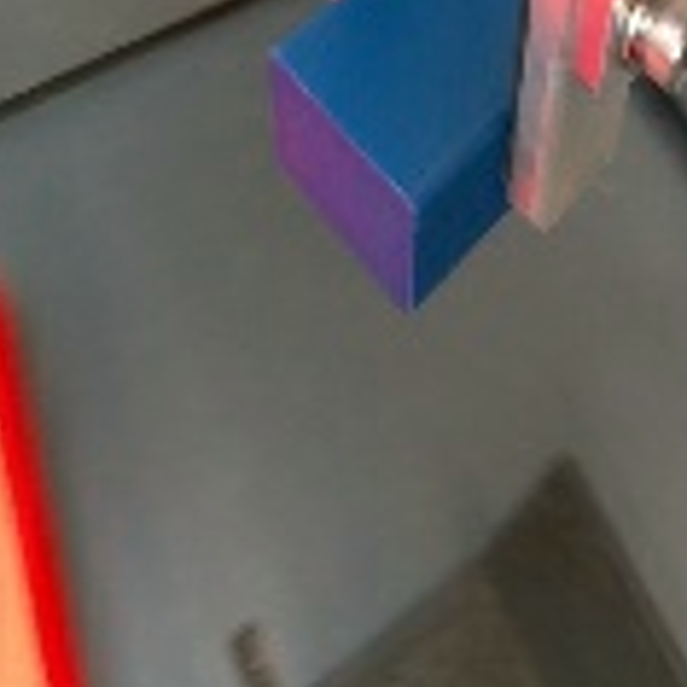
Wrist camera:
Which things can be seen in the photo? A blue and purple block, a clear pinkish piece, some shiny metal, a red and orange object, dark shadows and a grey surface.
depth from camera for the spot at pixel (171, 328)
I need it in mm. The camera is separated from the spot at pixel (171, 328) by 329 mm.
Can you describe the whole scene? A blue block with a purple end is near the top, touching or close to a see-through piece with pink on it, and there is shiny metal in the top right corner. A bright red and orange object is partly in view at the left edge. The grey surface behind them is mostly bare, with a large dark shadow at the lower right and a small dark shape near the bottom.
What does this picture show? A blue block with a purple end sits beside a clear, pink-tinted piece above a plain grey surface.
